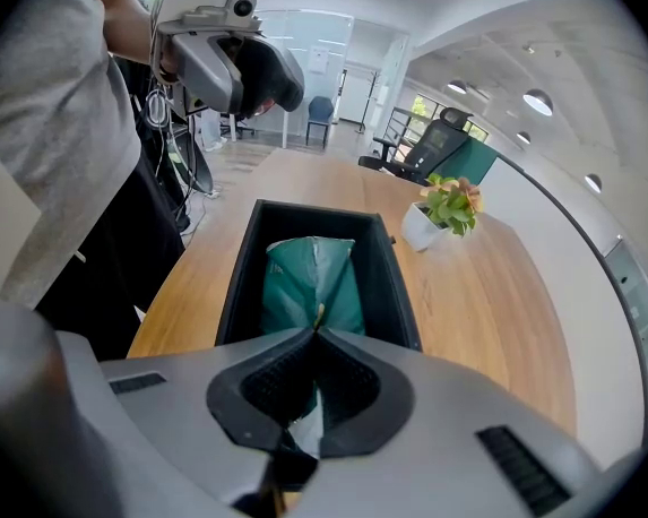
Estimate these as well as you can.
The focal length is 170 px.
Input: What's the distance to the spot at pixel [198, 287] from the camera position? Tell me briefly.
Output: The depth is 18.2cm.
Input: Give me the depth of the spot at pixel [229, 188]. Tell me briefly.
Output: 154.7cm from the camera.
Input: What distance separates the spot at pixel [395, 186] from the camera? Tell me briefly.
Output: Approximately 43.6cm.
